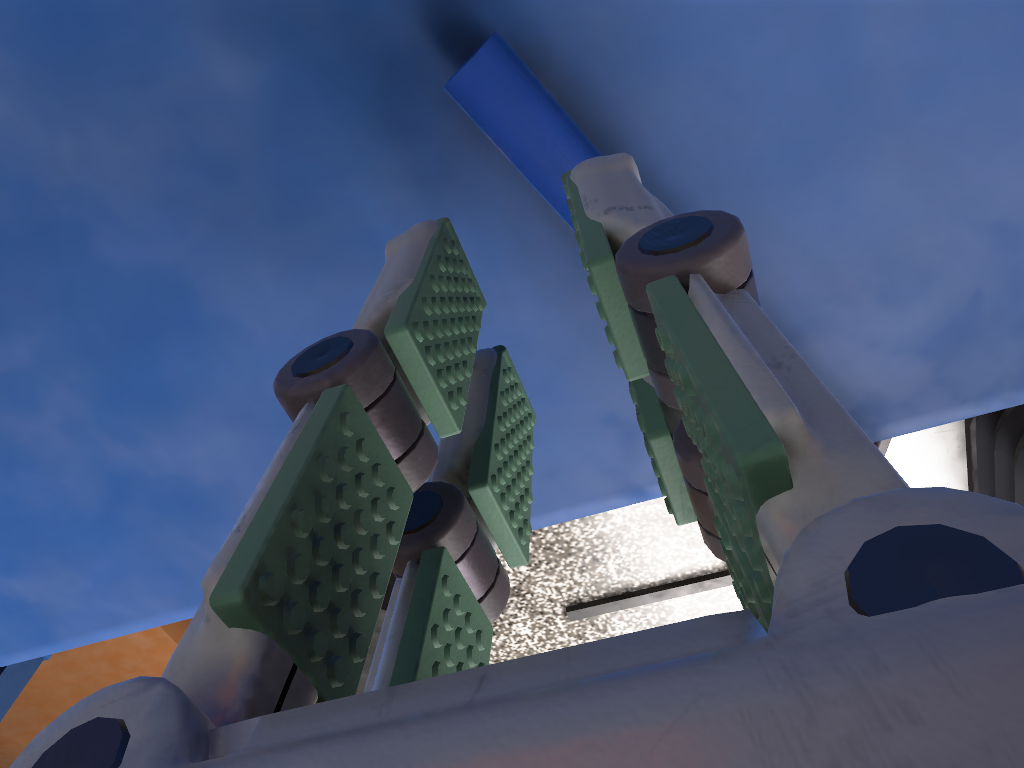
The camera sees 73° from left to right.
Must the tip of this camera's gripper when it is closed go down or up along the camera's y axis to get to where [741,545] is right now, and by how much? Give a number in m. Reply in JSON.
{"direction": "down", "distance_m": 0.021}

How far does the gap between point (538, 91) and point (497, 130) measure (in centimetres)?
1.1

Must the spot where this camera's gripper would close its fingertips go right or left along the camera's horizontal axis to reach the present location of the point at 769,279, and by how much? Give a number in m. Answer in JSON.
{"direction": "right", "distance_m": 0.059}

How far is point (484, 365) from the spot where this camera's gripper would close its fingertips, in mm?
18

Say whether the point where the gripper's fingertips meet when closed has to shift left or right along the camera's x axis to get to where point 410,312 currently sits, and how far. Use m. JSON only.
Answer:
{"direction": "left", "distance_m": 0.022}

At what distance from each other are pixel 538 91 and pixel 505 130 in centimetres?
1.0

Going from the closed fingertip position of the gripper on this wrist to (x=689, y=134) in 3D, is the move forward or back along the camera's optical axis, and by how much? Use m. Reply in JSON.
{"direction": "forward", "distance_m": 0.030}

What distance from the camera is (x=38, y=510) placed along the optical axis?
227mm

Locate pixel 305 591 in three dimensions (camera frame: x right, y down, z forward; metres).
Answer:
(-0.020, 0.020, 0.068)

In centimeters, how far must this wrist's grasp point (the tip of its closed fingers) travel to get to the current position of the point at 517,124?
5.0

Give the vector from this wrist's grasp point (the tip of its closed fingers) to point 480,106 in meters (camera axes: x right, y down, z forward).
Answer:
(-0.013, -0.050, 0.014)

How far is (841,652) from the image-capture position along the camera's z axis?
0.03 metres

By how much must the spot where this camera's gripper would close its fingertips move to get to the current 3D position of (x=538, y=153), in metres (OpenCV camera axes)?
(-0.001, -0.042, 0.018)

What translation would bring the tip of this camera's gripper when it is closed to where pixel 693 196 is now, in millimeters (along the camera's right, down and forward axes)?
(37, -38, 37)

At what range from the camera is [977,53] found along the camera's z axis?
14.8cm

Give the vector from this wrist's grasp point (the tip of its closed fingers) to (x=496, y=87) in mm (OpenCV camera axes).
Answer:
(-10, -53, 11)

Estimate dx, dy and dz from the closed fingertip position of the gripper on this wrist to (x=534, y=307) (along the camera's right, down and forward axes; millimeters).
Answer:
(-1, -13, 54)

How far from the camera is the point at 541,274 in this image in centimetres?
17.8

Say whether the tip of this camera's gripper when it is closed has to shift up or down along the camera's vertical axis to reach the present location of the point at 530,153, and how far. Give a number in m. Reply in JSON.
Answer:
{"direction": "up", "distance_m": 0.042}

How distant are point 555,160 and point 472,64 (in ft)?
0.08
